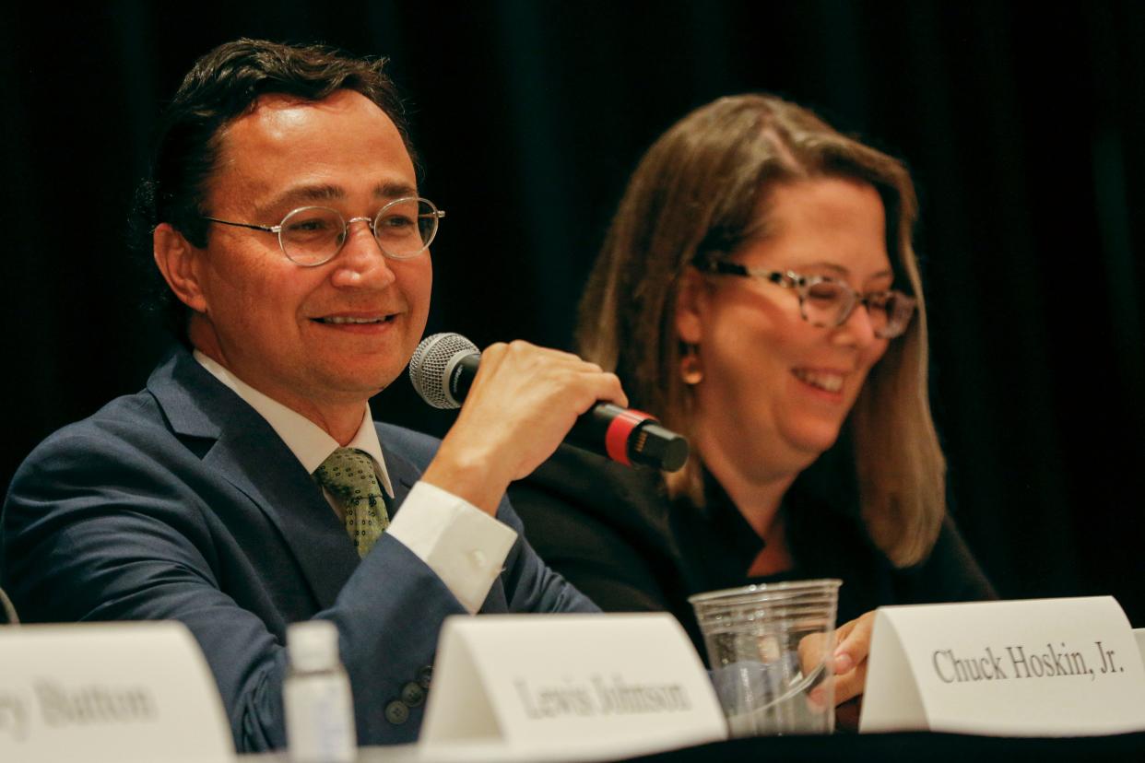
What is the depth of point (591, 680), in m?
4.17
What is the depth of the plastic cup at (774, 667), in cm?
433.0
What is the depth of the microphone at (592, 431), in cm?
451.8
